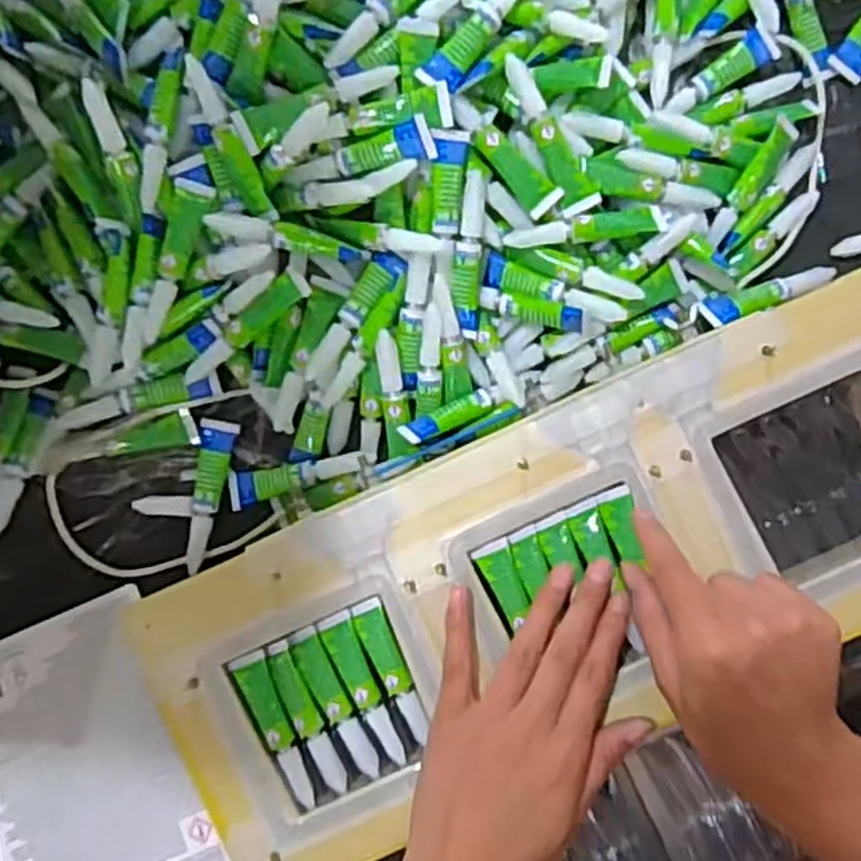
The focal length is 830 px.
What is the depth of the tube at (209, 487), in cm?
44.2
